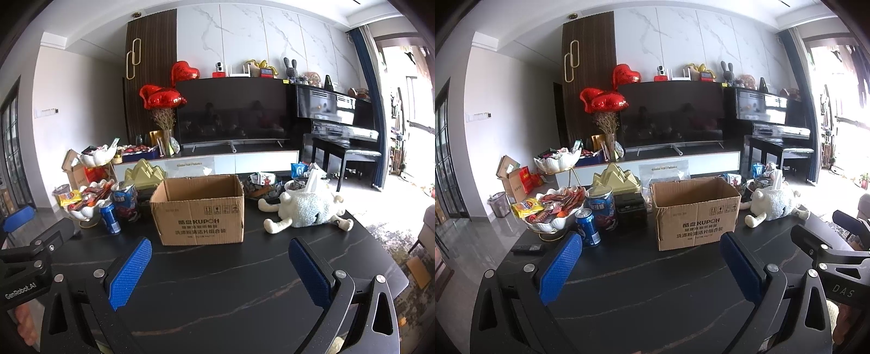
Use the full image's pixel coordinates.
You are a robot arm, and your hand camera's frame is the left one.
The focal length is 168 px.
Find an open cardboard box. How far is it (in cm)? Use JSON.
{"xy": [201, 210], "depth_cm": 39.7}
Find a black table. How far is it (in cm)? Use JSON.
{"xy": [218, 286], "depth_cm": 32.8}
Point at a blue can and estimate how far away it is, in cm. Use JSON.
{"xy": [110, 219], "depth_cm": 46.6}
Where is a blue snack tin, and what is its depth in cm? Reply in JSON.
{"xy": [126, 201], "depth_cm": 52.3}
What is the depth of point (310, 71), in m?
1.506
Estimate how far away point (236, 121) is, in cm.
169.8
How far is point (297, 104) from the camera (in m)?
1.486
